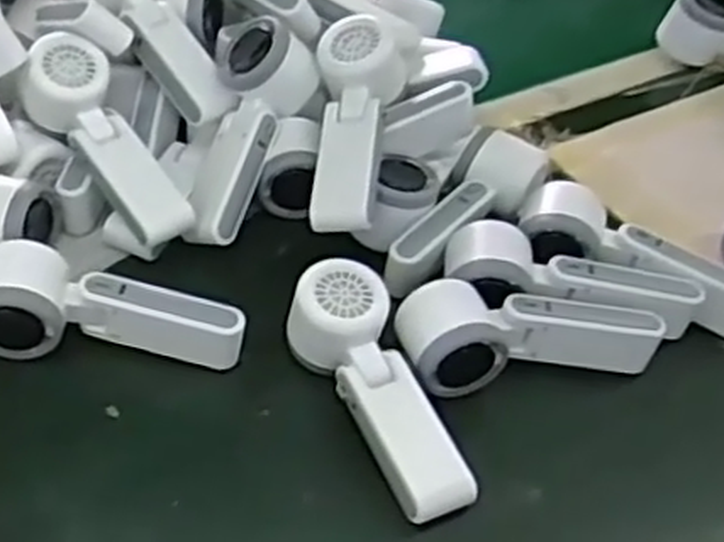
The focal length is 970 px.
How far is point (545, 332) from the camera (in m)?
0.592
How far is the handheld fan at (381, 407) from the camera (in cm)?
58.1
